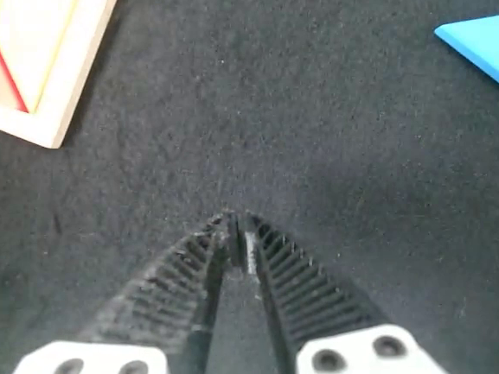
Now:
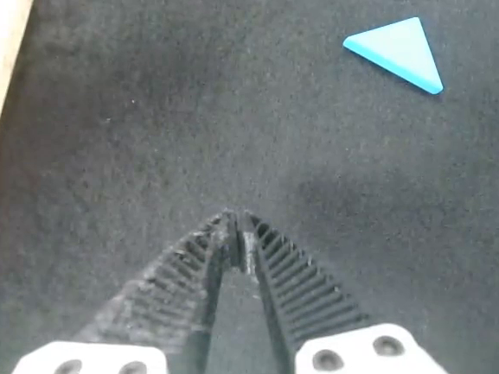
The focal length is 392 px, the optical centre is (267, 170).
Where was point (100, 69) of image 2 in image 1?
[195, 26]
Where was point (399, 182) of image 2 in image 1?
[464, 175]
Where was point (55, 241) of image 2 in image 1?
[138, 184]
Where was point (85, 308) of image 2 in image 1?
[158, 248]
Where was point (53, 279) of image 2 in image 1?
[132, 218]
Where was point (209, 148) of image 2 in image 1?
[288, 118]
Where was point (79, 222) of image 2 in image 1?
[161, 170]
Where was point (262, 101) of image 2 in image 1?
[345, 78]
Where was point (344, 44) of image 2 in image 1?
[436, 31]
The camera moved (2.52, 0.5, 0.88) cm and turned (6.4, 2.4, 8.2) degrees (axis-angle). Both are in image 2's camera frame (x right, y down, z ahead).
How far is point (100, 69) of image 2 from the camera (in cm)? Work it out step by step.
In image 1: (195, 26)
Lens distortion: small
Corrected for the turn = (195, 26) rotated by (-6.4, -2.4, -8.2) degrees = (164, 85)
Parallax in x = 164 - 100 = 64 px
Pixels from centre = 164 - 267 = -103 px
Depth = (focal length · move right - pixels from centre · move ahead) / parallax = (392 · 2.52 - (-103) · 0.88) / 64 = (987.84 - (-90.64)) / 64 = 1078.48 / 64 = 16.9 cm
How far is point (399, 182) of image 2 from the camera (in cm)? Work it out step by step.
In image 1: (464, 175)
Lens distortion: small
Corrected for the turn = (464, 175) rotated by (-6.4, -2.4, -8.2) degrees = (446, 192)
Parallax in x = 446 - 399 = 47 px
Pixels from centre = 446 - 267 = 179 px
Depth = (focal length · move right - pixels from centre · move ahead) / parallax = (392 · 2.52 - 179 · 0.88) / 47 = (987.84 - 157.52) / 47 = 830.32 / 47 = 17.7 cm
